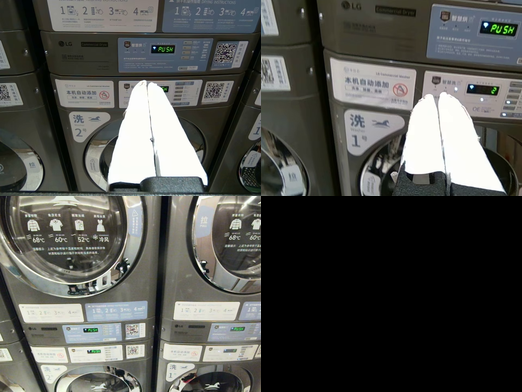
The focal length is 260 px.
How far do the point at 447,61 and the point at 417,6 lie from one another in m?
0.12

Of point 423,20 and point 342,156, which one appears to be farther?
point 342,156

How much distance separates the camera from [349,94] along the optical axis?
61.2cm

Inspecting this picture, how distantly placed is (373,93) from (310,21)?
0.664ft

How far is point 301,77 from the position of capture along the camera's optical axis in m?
0.64

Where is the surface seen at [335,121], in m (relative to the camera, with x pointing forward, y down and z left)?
(0.676, 0.061, 0.140)

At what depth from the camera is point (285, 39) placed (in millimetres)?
578

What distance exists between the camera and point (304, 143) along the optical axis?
735 mm

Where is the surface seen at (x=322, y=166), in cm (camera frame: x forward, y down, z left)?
(80.3, 20.7, 20.7)

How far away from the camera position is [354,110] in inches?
24.91

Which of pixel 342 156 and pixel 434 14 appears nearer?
pixel 434 14

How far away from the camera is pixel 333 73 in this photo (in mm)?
599

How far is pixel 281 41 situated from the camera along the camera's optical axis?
1.907ft

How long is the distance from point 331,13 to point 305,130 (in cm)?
33.3

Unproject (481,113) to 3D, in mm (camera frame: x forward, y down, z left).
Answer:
(586, 35, -208)

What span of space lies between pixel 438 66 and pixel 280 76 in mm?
363

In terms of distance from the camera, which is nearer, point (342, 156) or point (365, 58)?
point (365, 58)

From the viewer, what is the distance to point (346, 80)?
59.5 cm

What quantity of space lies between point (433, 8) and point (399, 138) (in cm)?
32.6

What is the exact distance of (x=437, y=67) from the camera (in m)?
0.54

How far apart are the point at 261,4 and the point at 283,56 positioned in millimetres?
108
